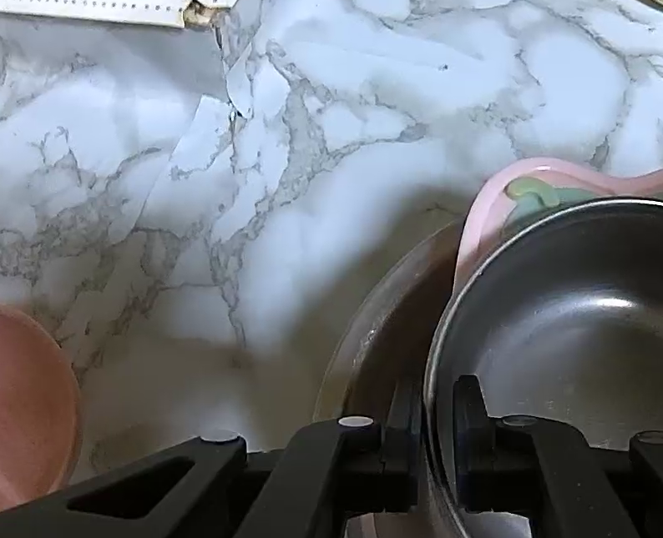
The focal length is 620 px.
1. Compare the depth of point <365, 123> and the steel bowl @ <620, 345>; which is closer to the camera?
The steel bowl @ <620, 345> is closer.
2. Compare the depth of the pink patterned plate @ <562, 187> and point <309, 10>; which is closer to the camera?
The pink patterned plate @ <562, 187> is closer.
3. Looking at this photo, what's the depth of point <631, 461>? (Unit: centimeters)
It's 8.7cm away.
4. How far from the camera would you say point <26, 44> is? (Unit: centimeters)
30.5cm from the camera.
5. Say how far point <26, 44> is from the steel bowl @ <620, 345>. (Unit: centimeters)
Approximately 32.6cm.
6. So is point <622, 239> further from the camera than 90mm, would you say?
yes
